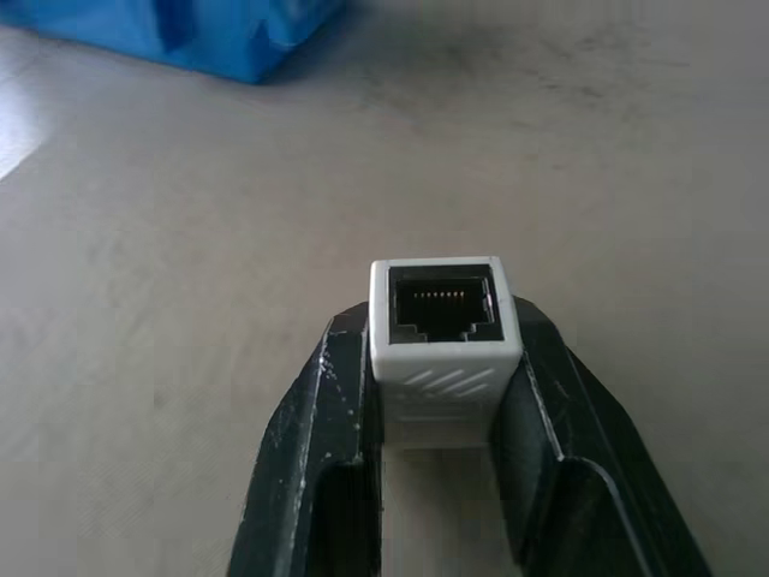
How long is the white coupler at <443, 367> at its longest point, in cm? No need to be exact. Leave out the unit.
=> 3
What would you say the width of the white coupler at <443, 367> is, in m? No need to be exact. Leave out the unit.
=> 0.02
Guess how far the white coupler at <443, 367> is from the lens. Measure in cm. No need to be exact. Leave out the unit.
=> 7
